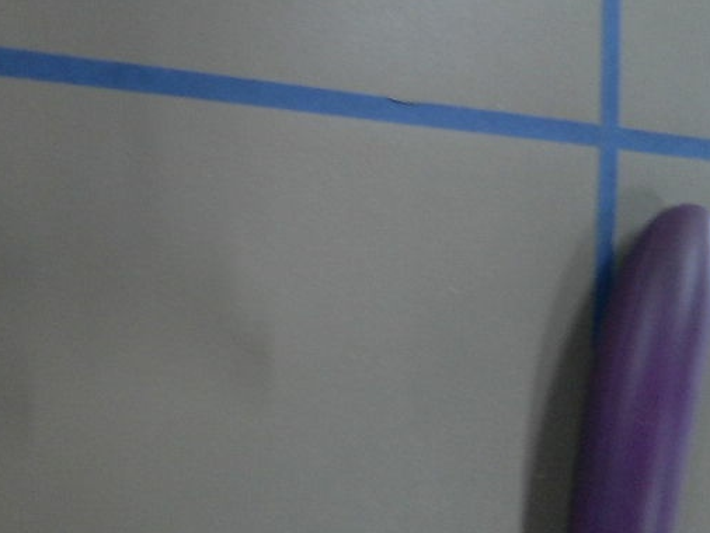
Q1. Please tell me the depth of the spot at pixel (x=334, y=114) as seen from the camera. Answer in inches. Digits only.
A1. 10.0

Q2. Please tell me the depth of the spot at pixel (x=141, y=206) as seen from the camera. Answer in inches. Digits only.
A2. 9.0

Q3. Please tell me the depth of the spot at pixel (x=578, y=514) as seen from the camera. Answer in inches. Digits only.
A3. 11.1

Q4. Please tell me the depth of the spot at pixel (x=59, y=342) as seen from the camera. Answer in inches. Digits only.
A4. 8.7

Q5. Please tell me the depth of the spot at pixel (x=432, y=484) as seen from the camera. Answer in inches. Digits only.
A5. 10.3

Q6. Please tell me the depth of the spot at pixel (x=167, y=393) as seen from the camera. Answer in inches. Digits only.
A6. 9.1

